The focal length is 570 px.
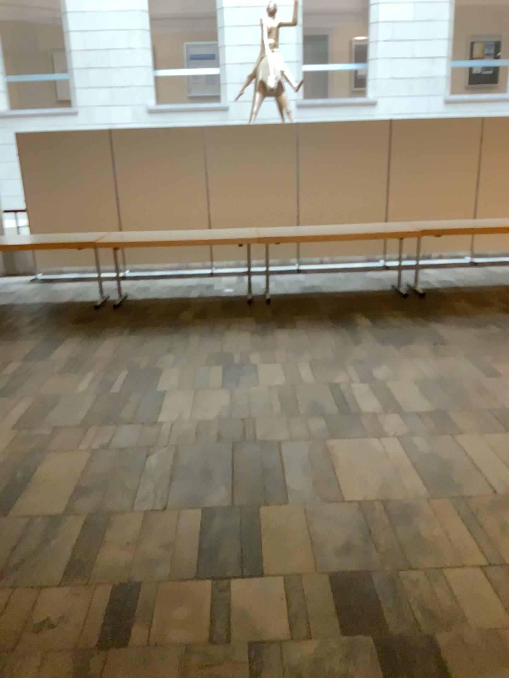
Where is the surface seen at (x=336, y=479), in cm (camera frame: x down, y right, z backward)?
(70, 40, -278)

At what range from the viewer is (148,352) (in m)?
4.74

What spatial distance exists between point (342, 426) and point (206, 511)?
1090mm

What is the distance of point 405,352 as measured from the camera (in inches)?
178

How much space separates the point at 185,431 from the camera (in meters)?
3.31

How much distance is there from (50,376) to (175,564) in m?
2.43

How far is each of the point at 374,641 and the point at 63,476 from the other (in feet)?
5.63

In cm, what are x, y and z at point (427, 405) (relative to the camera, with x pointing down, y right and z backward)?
(43, 108, -357)

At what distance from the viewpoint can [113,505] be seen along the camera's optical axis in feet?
8.57

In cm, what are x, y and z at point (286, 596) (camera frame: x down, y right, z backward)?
(93, 11, -205)

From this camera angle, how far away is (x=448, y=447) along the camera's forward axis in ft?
9.98

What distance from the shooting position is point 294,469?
288 cm

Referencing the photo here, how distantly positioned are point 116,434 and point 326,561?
1.56 meters

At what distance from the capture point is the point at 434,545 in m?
2.29

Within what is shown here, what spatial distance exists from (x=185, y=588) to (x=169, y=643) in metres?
0.26

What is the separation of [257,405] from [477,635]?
1997mm

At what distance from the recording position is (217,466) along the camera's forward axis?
2928mm

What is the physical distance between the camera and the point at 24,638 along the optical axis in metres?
1.90
